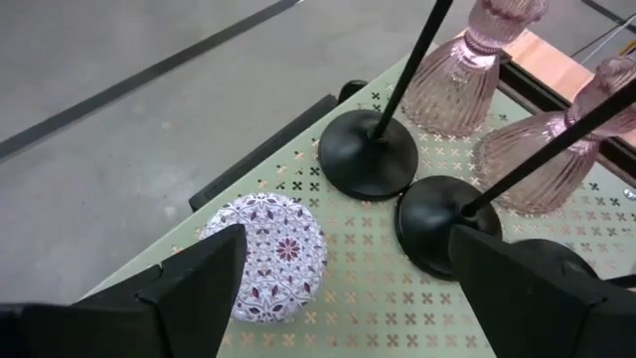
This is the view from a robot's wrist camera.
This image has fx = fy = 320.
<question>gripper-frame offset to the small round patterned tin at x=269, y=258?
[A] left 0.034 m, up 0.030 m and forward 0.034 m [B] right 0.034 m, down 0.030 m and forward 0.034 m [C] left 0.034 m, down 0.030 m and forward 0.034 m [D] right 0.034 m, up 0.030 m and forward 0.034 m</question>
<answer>C</answer>
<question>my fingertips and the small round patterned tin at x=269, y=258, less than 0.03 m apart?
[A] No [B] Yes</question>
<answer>A</answer>
